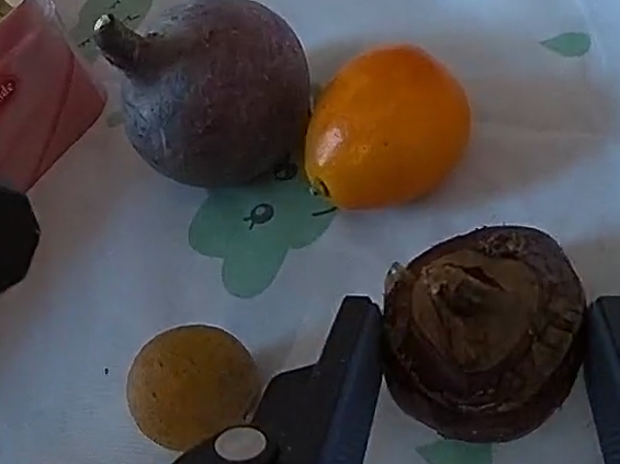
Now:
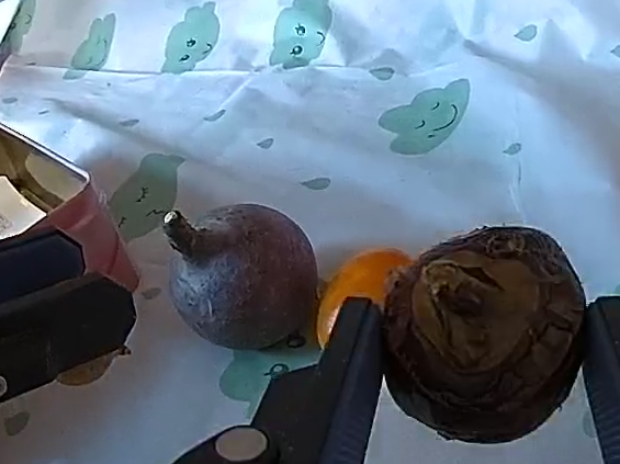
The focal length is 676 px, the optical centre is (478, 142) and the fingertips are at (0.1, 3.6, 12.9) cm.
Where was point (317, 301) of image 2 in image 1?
[308, 116]
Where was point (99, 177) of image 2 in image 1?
out of view
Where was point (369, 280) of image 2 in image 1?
[371, 91]
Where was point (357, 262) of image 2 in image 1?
[358, 65]
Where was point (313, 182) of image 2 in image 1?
out of view
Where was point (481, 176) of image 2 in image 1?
out of view
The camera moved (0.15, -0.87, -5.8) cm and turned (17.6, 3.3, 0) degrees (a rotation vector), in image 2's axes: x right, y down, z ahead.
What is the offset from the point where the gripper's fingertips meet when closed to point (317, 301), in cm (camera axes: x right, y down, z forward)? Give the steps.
Same point in image 1: (308, 116)
Lens distortion: small
Without the rotation = (308, 116) rotated by (-17.6, -3.3, 0) degrees = (259, 330)
Disparity in x = 259 - 317 = -58 px
Pixels from centre = 259 - 478 = -219 px
Depth = (focal length * move right - pixels from centre * move ahead) / disparity = (676 * 0.15 - (-219) * (-5.8)) / (-58) = (101.4 - 1270.2) / (-58) = -1168.8 / (-58) = 20.2 cm
Right of the camera: about -5.0 cm
Down from the camera: about 4.9 cm
Offset = (right, down, depth) - fingertips = (-5.0, 4.9, 20.2) - (0.1, 3.6, 12.9) = (-5.1, 1.3, 7.3) cm
Between the fingers? no
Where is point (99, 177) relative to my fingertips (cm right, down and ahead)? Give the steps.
Same point in image 1: out of view, so can't triangulate
Estimated depth: about 31.0 cm
Right of the camera: about -19.7 cm
Down from the camera: about 1.8 cm
Offset = (right, down, depth) - fingertips = (-19.7, 1.8, 31.0) - (0.1, 3.6, 12.9) = (-19.8, -1.8, 18.1) cm
Between the fingers? no
